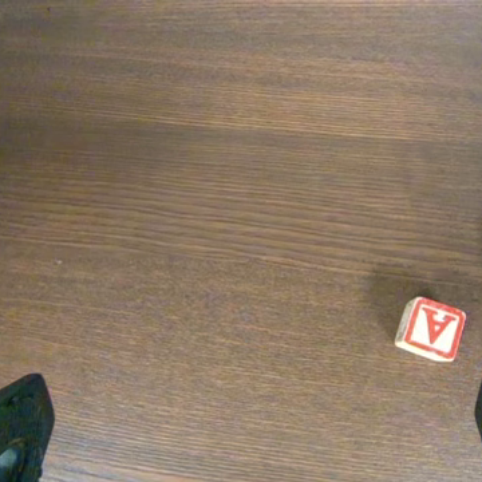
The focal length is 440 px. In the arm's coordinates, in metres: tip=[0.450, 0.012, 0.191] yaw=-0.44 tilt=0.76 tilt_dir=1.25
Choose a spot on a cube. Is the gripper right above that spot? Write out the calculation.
Cube: at (431, 330)
Where the gripper would land: (299, 382)
Error right in the image: about 0.079 m
Error up in the image: about 0.031 m
Image right, in the arm's axes = (cos(yaw), sin(yaw)) = (cos(-0.44), sin(-0.44)) = (0.905, -0.426)
Image up, in the arm's axes = (-sin(yaw), cos(yaw)) = (0.426, 0.905)
Move = error right * image right + error up * image up = 0.079 * (0.905, -0.426) + 0.031 * (0.426, 0.905) = (0.085, -0.006) m
Target = tip + move = (0.450, 0.012) + (0.085, -0.006) = (0.535, 0.006) m
Length of the move = sqrt(0.085^2 + (-0.006)^2) = 0.085 m
Lined up (within 0.02 m)? 0.085 >= 0.02, so no
